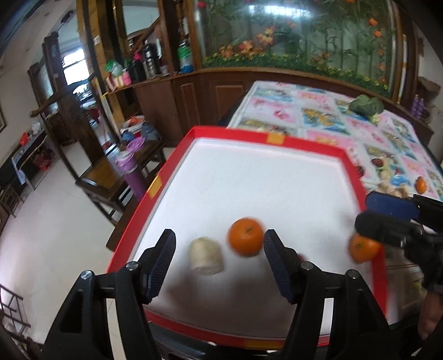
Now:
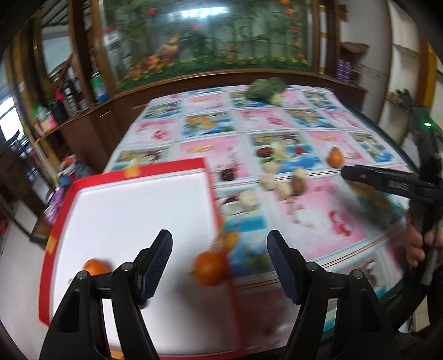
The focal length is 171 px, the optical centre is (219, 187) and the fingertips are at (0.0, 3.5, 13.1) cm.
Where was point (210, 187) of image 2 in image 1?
[354, 177]
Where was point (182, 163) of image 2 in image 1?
[325, 147]
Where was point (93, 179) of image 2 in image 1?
[219, 132]
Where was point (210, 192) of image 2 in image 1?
[355, 182]
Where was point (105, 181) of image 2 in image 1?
[236, 138]
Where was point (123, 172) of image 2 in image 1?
[264, 135]
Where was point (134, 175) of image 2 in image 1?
[274, 142]
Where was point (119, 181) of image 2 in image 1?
[255, 143]
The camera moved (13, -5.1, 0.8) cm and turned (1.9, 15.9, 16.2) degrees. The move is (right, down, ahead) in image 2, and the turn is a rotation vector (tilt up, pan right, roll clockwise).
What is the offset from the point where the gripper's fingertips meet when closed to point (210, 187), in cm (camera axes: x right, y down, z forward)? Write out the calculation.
Match in image 1: (354, 177)
Lens distortion: too large to triangulate
Depth ≈ 22.8 cm
Right of the camera = (x - centre x) · depth / focal length = (210 - 219) · 22.8 / 171 = -1.2 cm
Down from the camera = (y - centre y) · depth / focal length = (187 - 187) · 22.8 / 171 = 0.0 cm
From the fingertips = (right, down, depth) - fingertips = (-1.2, 0.0, 22.8) - (0.0, 3.5, 13.1) = (-1.2, -3.5, 9.7) cm
Between the fingers? no
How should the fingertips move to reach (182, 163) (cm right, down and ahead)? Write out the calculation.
Match in image 1: (325, 147)
Lens distortion: too large to triangulate
Depth ≈ 24.9 cm
Right of the camera ≈ -5.6 cm
Down from the camera ≈ -3.6 cm
From the fingertips = (right, down, depth) - fingertips = (-5.6, -3.6, 24.9) - (0.0, 3.5, 13.1) = (-5.6, -7.1, 11.8) cm
Between the fingers? no
